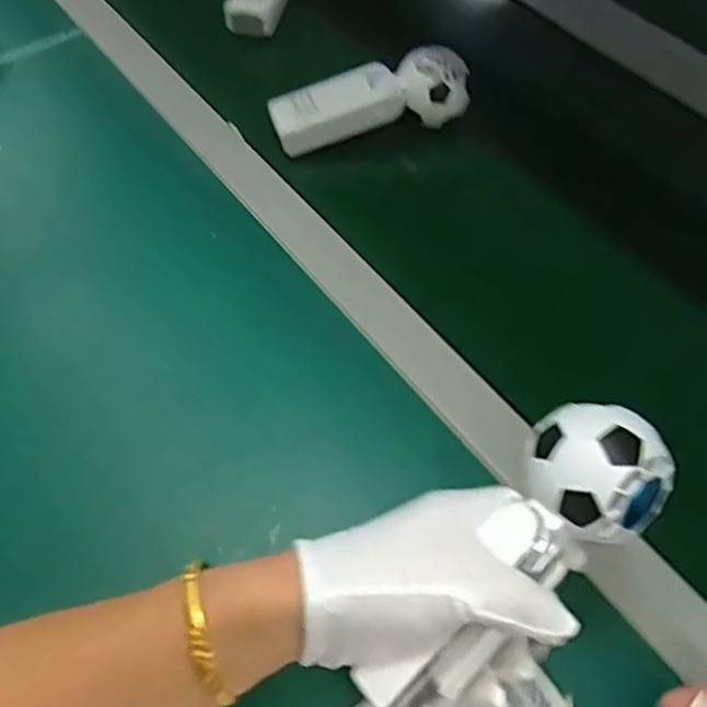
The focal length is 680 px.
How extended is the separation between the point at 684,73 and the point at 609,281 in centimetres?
18.8

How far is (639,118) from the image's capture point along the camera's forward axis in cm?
60.5

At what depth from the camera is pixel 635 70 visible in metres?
0.595

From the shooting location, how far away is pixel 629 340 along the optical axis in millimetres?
608

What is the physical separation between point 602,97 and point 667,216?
0.120m

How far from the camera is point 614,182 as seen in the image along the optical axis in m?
0.618

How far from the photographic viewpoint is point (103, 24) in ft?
3.120

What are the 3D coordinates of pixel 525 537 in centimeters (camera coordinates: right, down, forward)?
(7.4, 7.9, 29.2)

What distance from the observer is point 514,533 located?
295mm

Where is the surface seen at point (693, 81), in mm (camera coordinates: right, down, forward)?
(294, -235, 587)

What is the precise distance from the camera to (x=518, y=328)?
63.0 centimetres

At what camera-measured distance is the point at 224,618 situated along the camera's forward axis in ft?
0.907

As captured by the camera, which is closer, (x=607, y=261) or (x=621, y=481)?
(x=621, y=481)

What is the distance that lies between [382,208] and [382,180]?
0.026 meters

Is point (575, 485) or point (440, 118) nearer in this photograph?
point (575, 485)

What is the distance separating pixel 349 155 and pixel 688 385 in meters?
0.355

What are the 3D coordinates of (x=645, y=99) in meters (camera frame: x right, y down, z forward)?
(0.258, -0.225, 0.600)

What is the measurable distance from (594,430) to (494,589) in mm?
82

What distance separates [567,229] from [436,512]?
0.410m

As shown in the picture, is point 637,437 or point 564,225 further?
point 564,225

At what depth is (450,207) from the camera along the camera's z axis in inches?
24.83
